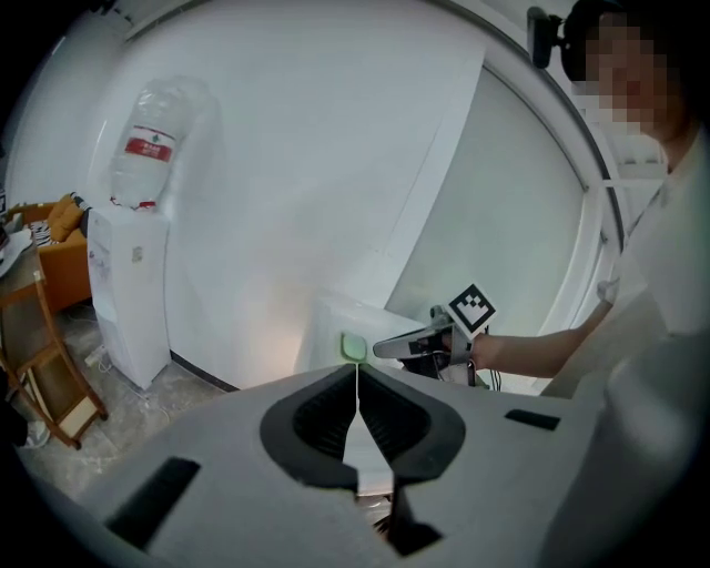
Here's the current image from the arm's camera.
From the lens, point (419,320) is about 83 centimeters away.
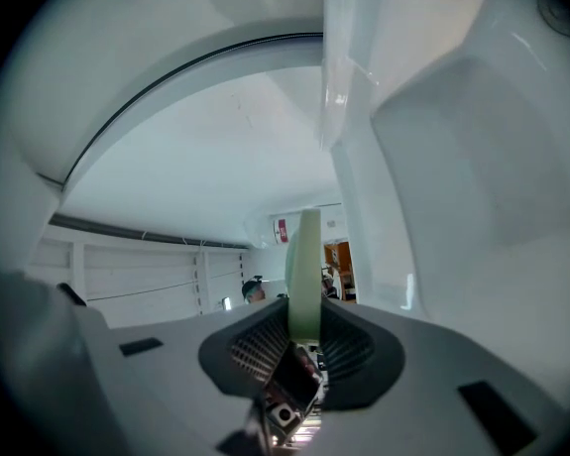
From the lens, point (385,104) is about 17 centimeters away.
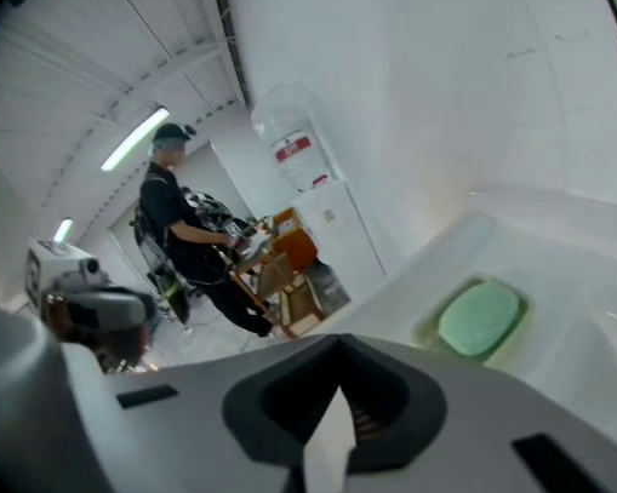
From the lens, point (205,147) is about 330 centimeters away.
